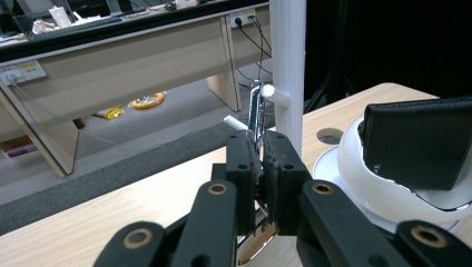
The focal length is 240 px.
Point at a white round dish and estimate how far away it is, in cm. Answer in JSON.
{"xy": [377, 193], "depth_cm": 22.9}
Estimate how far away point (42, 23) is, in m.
1.396
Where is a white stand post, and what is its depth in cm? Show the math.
Position in the image: (287, 67)
Endpoints: (273, 78), (303, 78)
Apparent size = 303 − 273 = 30 px
Actual size ≈ 2.1 cm
Depth = focal length × actual size / apparent size = 240 × 2.1 / 30 = 16.8 cm
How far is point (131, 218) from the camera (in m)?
0.337
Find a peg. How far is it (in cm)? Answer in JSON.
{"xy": [274, 95], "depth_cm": 14.3}
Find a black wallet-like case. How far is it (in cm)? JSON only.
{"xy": [418, 142], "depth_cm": 23.7}
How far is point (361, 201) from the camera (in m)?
0.256
